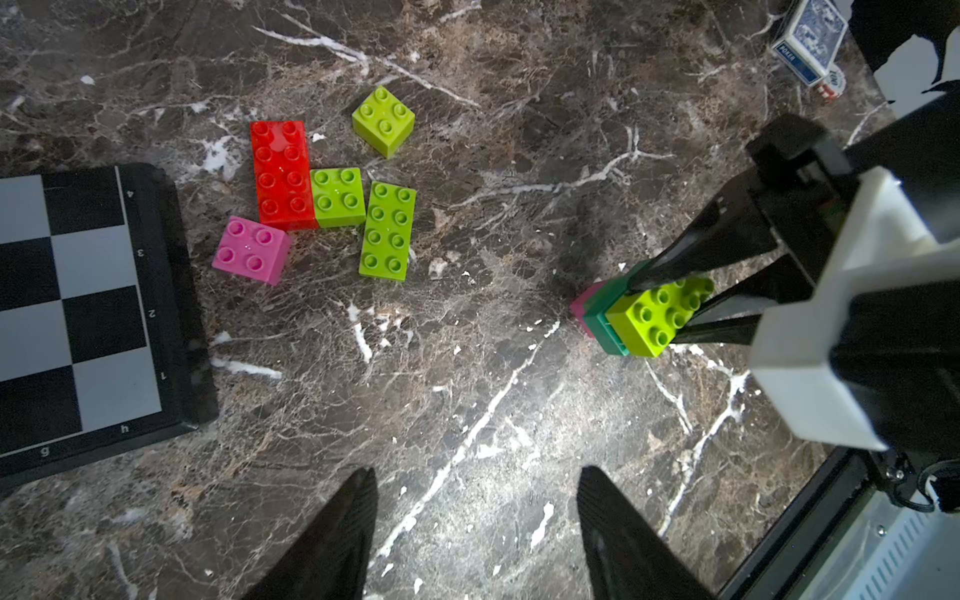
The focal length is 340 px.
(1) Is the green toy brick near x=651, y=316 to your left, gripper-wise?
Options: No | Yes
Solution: No
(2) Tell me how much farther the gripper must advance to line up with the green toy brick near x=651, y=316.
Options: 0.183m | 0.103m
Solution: 0.103m
